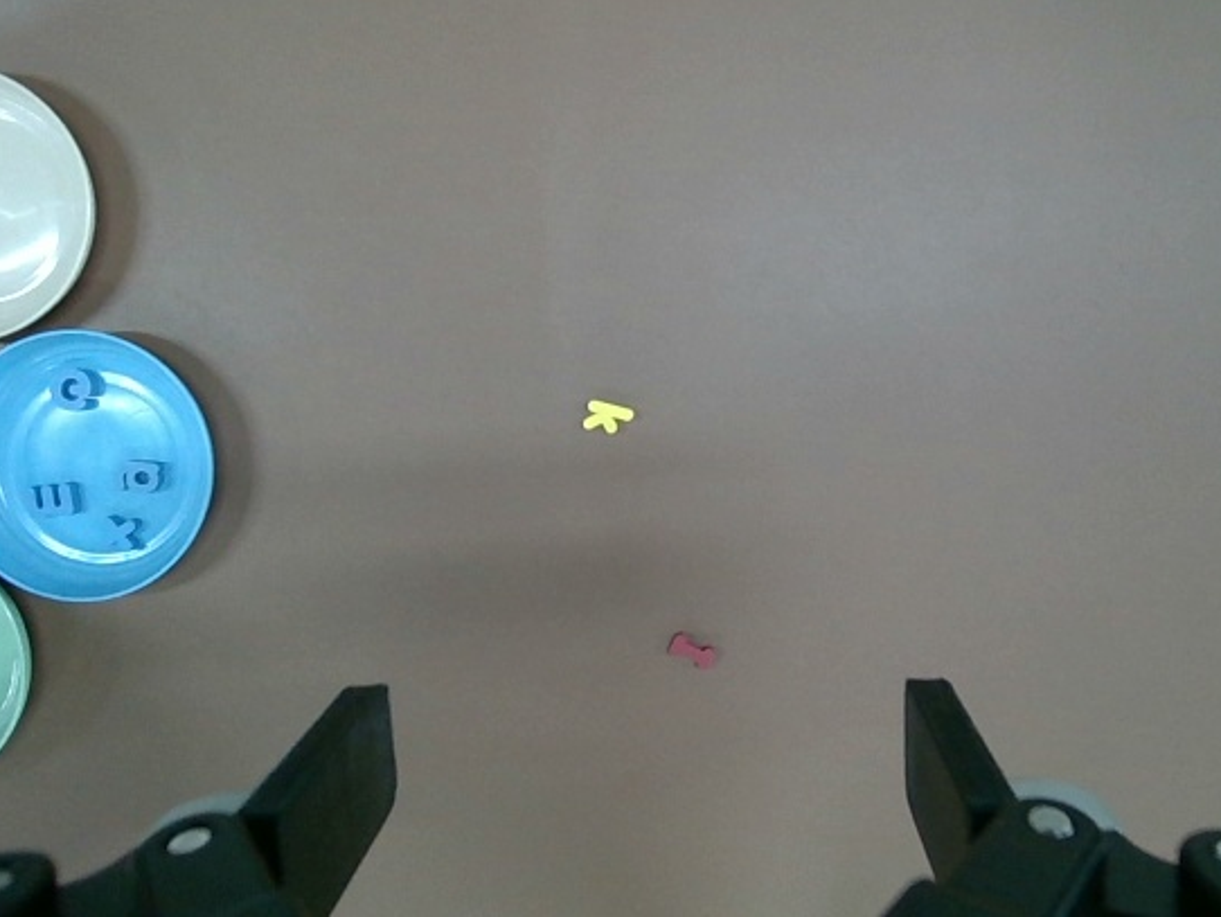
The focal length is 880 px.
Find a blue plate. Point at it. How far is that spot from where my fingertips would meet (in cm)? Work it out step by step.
Where the fingertips would meet: pixel (648, 697), depth ~ 16.4 cm
Blue plate: pixel (97, 453), depth ~ 64.7 cm
Forward = object depth - fingertip depth = 64.7 - 16.4 = 48.3 cm
Right of the fingertips ~ -44.4 cm
Down from the fingertips ~ -0.4 cm
Distance = sqrt(forward**2 + right**2 + down**2) = sqrt(48.3**2 + (-44.4)**2 + (-0.4)**2) = 65.6 cm
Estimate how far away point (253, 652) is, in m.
0.658
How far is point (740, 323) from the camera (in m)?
0.636
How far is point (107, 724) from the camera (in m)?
0.664
